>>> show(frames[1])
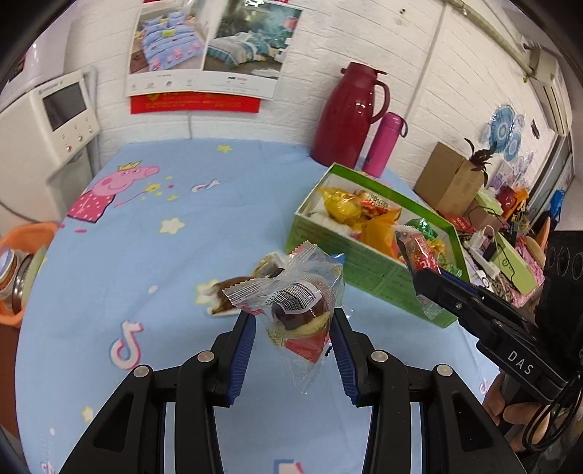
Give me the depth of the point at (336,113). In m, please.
It's about 0.470m away.
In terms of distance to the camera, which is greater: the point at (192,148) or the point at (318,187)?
The more distant is the point at (192,148).
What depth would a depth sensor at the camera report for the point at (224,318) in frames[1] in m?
Somewhere near 0.224m.
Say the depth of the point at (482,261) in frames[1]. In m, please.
I'd say 0.588m.
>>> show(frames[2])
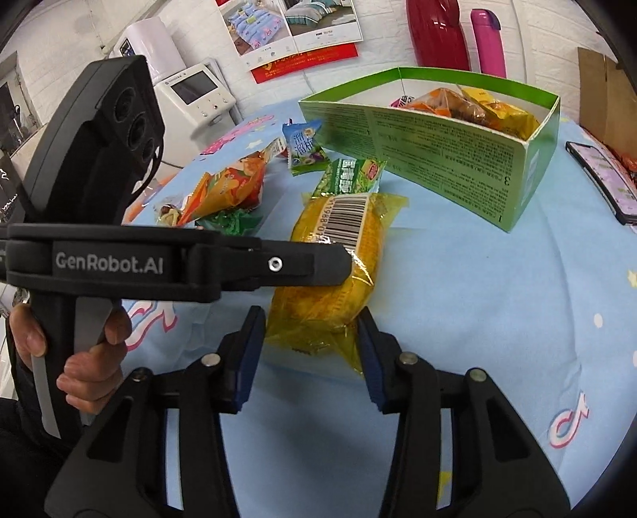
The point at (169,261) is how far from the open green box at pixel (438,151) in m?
Approximately 0.179m.
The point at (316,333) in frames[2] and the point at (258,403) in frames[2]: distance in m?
That's roughly 0.059m.
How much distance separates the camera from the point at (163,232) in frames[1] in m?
I'd estimate 0.283m.
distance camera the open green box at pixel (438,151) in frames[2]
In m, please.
I'd estimate 0.151m.
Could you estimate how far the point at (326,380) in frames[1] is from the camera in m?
0.203m or so.
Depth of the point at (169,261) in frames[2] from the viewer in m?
The camera is 0.054m from the point at (169,261) in frames[2].
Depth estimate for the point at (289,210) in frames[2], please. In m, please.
Roughly 0.236m from the viewpoint.
